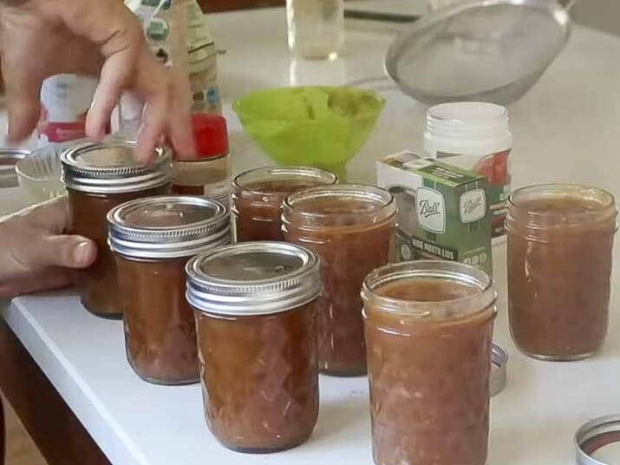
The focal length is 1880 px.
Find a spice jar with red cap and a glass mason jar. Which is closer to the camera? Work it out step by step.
Spice jar with red cap: at (205, 160), depth ≈ 136.3 cm
Glass mason jar: at (430, 370), depth ≈ 104.6 cm
Comparison: 104.6 < 136.3
Answer: glass mason jar
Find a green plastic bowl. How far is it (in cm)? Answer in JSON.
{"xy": [310, 123], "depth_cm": 143.2}
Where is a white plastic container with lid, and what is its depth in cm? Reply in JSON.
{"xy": [474, 148], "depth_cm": 131.3}
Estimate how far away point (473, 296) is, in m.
1.055
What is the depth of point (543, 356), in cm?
119.8
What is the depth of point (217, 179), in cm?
136.8
